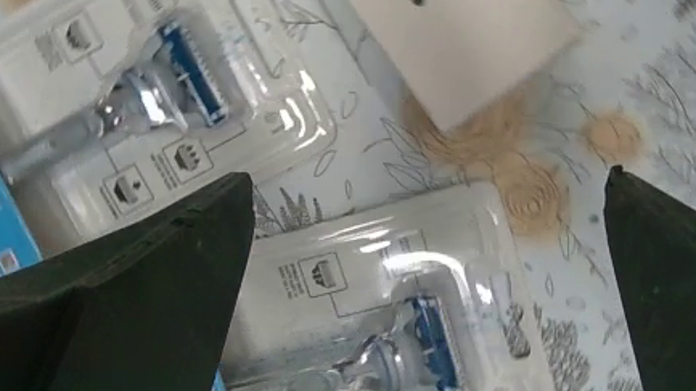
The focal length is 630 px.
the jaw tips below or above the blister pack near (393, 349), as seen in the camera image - above
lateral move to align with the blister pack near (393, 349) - 14mm to the left
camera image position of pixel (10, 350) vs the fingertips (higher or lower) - lower
